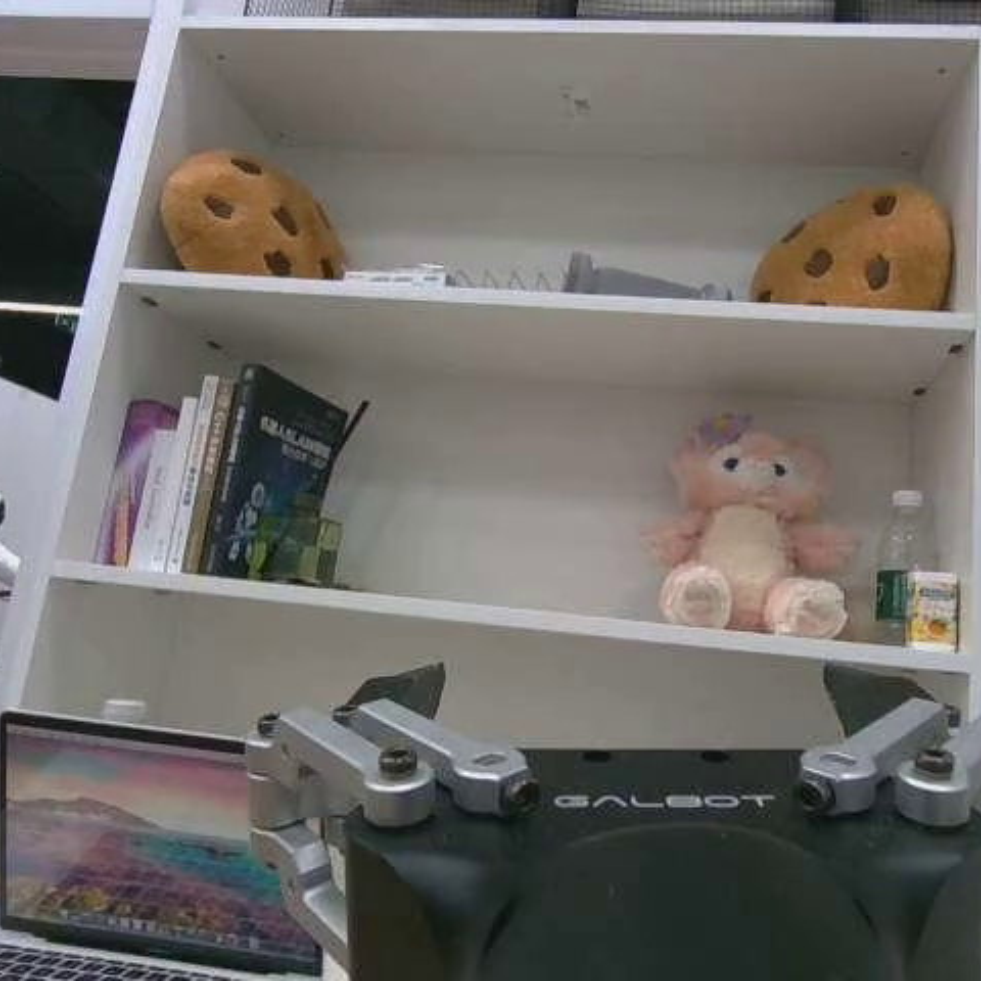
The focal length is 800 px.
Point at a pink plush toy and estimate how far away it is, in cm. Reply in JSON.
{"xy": [744, 556], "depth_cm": 88.7}
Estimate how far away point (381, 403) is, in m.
1.121
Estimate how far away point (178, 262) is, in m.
1.013
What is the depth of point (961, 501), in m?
0.822
